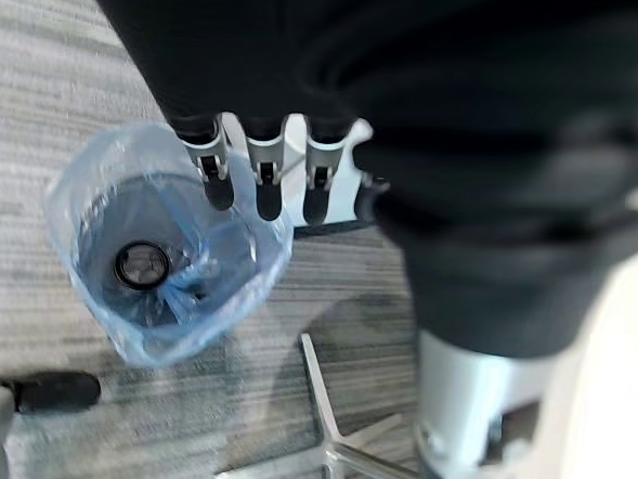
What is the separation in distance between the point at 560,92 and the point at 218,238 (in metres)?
0.530

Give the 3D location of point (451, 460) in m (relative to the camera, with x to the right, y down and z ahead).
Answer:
(0.029, 0.049, 0.071)

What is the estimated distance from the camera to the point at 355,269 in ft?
2.659

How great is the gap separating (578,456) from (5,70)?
2.781 ft

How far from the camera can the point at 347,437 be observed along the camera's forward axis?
0.655 m

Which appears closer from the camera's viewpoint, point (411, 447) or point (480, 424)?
point (480, 424)

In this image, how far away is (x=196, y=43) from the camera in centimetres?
7.1

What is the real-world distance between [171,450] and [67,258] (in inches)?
15.77

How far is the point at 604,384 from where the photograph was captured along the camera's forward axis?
0.186 m

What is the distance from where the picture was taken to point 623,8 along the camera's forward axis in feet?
0.126

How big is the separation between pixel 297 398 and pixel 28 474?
421 millimetres

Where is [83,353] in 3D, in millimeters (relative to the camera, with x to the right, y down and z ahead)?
(-366, 178, 518)

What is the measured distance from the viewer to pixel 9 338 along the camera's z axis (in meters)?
0.479

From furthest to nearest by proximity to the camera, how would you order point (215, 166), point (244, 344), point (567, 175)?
point (244, 344) > point (215, 166) > point (567, 175)

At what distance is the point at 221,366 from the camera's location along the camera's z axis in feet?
1.991

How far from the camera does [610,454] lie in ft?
0.563

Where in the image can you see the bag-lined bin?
(168, 248)

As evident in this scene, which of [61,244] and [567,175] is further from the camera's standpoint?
[61,244]
